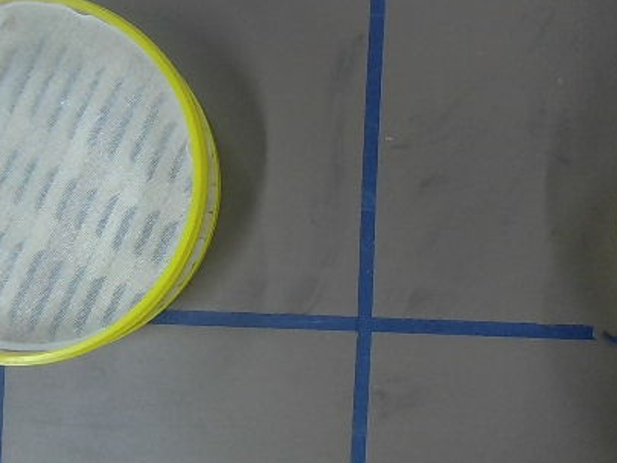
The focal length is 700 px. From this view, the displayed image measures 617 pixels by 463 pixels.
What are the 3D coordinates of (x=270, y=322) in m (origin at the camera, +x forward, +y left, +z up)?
(0.470, 0.025, -0.061)

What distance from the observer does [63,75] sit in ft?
1.44

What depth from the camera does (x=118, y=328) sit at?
40.2 centimetres

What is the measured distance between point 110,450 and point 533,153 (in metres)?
0.35

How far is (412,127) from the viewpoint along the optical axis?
1.540 ft

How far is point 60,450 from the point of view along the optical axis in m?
0.47

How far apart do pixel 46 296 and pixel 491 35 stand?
0.33 meters

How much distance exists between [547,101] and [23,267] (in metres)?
0.35

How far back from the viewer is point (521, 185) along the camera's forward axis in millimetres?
466

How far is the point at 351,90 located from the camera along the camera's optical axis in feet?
1.55

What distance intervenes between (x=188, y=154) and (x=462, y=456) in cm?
26.6

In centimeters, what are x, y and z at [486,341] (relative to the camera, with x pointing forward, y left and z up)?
(46.4, -11.9, -7.4)

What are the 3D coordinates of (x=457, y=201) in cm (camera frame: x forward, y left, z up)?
(46.7, -10.0, 2.0)

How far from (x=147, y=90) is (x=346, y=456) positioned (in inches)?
10.54

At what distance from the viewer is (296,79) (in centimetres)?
47.3

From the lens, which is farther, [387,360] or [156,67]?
[387,360]

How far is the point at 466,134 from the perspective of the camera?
46.8 cm

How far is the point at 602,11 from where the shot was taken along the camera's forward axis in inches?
18.38

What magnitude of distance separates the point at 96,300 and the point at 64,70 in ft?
0.46
